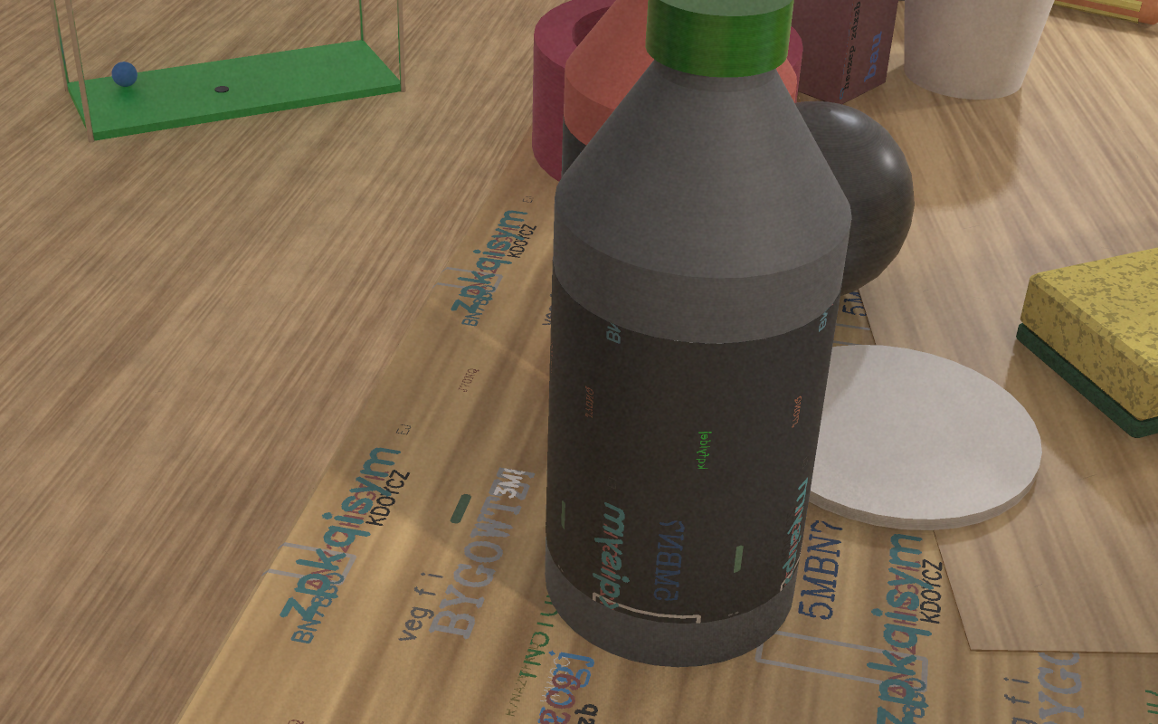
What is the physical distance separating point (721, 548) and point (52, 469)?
4.624 feet

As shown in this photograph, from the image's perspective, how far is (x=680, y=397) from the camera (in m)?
0.33

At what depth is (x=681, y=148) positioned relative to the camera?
12.12 inches

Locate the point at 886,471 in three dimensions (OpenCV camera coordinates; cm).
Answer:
(8.9, 3.2, 43.1)

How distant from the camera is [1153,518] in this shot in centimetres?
42.4

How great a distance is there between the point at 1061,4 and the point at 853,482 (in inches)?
16.69

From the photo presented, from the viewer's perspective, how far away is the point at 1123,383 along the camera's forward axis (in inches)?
17.84

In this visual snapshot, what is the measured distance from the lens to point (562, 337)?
0.34 m

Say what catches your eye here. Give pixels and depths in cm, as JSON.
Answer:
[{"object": "coaster", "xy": [919, 442], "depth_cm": 44.4}]

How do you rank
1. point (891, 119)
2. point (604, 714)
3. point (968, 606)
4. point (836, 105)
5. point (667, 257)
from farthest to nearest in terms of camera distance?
point (891, 119), point (836, 105), point (968, 606), point (604, 714), point (667, 257)

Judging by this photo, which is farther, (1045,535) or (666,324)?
(1045,535)

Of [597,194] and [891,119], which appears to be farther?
[891,119]

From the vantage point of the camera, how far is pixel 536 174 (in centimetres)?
58.9

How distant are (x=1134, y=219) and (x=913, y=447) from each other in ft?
0.63

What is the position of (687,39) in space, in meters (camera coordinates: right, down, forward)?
(0.022, -0.065, 0.300)

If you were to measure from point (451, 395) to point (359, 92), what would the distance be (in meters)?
2.04

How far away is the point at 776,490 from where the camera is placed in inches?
13.72

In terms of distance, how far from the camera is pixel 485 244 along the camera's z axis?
542 millimetres
